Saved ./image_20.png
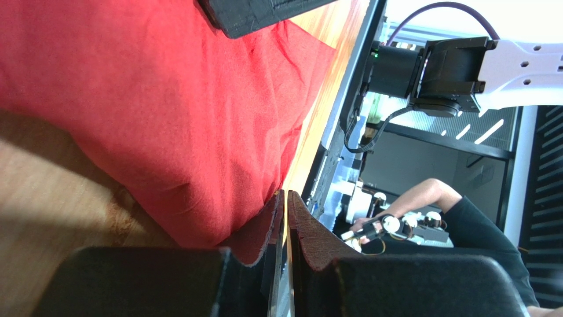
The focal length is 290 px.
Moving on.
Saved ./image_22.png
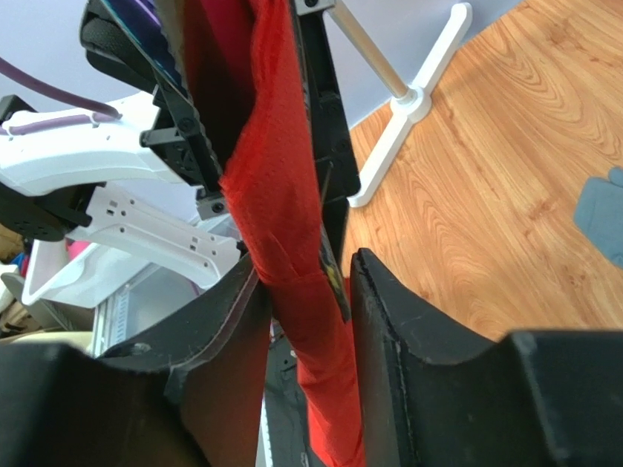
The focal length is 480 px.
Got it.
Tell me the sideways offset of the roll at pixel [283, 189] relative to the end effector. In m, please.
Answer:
left 0.006 meters
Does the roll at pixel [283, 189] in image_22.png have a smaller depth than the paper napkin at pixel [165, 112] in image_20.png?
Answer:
no
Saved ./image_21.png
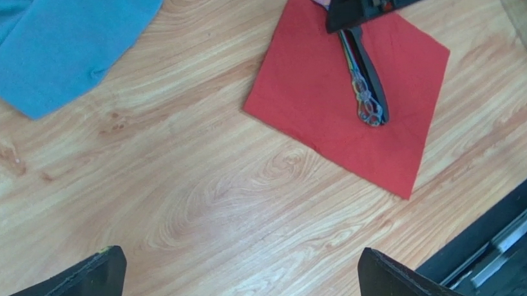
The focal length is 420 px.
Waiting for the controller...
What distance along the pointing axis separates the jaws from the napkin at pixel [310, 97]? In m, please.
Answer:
around 0.276 meters
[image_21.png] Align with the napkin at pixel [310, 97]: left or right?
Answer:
right
